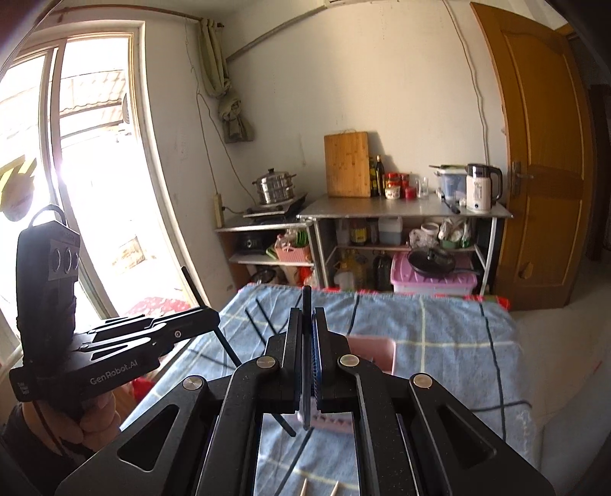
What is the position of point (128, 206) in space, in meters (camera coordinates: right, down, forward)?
(-2.399, -0.676, 2.510)

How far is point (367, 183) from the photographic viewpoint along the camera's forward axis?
1430 millimetres

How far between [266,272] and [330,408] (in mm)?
1727

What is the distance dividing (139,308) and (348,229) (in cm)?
226.2

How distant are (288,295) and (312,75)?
150.2cm

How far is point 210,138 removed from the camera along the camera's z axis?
1419 millimetres

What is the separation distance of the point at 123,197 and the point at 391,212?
323.2 cm

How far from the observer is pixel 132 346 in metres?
0.10

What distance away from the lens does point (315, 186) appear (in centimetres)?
166.3

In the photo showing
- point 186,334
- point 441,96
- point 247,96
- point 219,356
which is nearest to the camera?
point 186,334

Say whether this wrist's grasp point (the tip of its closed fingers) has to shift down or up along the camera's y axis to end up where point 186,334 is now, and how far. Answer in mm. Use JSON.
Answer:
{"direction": "down", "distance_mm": 19}

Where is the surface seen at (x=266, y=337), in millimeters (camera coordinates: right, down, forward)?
(-89, 193, 535)

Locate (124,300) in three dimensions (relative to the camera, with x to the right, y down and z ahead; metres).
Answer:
(-2.243, 0.557, 2.279)

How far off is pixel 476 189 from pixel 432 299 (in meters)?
0.75

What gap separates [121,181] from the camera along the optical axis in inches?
91.79

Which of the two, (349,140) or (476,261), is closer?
(476,261)

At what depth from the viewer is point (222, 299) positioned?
1.69 metres

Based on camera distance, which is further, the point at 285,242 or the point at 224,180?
the point at 224,180

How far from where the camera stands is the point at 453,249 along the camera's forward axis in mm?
1265

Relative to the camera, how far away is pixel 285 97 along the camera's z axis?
1425 millimetres

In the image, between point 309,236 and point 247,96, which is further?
point 247,96

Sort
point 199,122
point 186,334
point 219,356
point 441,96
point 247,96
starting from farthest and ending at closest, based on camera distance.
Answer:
point 247,96, point 199,122, point 441,96, point 219,356, point 186,334

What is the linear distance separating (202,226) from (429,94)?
68.11 inches

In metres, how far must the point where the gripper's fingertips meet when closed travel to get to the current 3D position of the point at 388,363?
0.23

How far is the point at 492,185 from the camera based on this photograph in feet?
2.76

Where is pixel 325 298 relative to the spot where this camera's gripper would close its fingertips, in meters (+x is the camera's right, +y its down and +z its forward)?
(0.058, 0.077, 0.493)

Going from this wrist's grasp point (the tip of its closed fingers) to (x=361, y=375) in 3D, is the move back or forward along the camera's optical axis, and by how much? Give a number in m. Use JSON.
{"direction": "back", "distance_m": 0.063}
